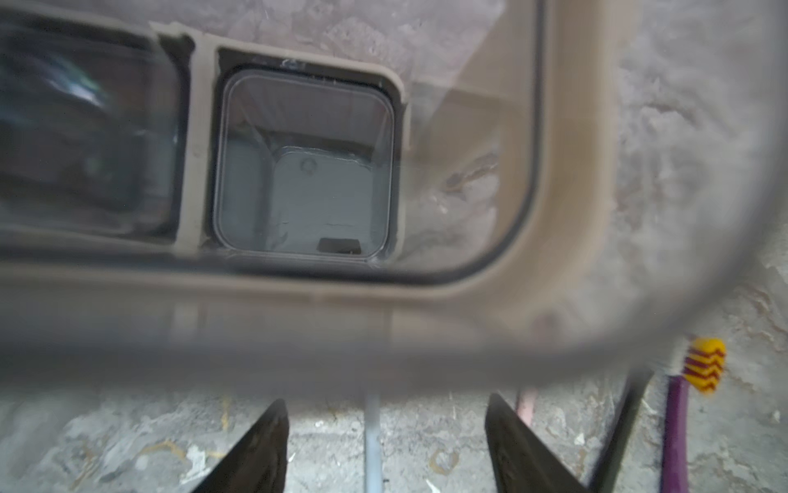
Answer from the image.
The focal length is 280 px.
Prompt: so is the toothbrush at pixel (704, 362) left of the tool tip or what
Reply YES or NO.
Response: NO.

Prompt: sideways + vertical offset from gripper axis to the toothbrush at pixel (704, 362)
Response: Right: 16.0 cm, then down: 2.0 cm.

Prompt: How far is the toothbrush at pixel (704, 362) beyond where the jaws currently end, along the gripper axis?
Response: 3.8 cm.

